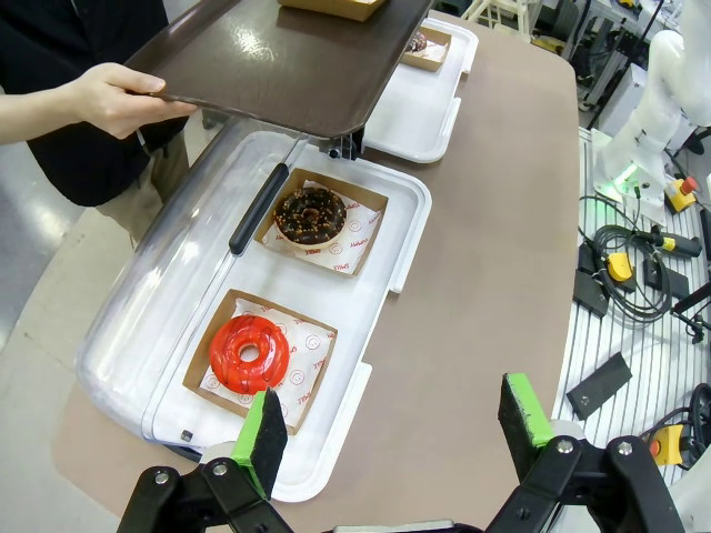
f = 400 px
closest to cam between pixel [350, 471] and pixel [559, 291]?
pixel [350, 471]
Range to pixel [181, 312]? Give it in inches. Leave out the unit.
18.2
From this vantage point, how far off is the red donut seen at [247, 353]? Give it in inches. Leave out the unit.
17.5
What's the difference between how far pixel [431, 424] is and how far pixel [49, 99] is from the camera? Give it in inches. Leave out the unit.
5.7
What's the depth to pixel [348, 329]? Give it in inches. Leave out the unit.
19.4
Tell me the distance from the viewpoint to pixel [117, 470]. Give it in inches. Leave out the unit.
15.0
